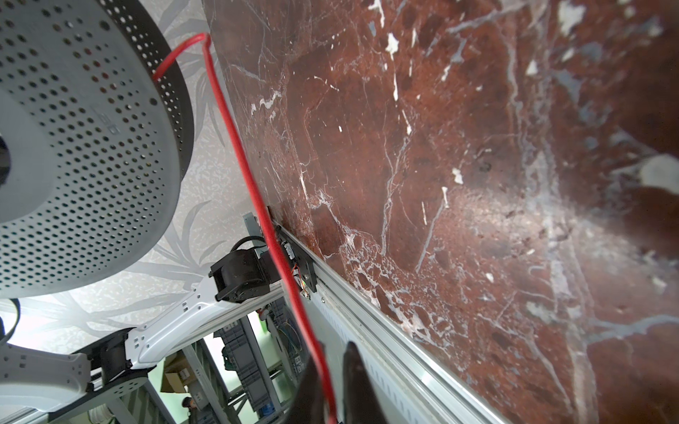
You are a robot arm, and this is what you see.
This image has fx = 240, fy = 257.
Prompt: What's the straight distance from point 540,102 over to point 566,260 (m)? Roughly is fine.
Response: 0.06 m

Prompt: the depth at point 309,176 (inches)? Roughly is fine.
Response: 13 in

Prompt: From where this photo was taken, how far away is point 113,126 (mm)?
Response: 119 mm

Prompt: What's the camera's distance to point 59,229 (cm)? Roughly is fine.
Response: 13 cm

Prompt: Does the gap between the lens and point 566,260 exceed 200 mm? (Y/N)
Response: N

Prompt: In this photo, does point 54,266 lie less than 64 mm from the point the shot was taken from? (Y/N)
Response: N

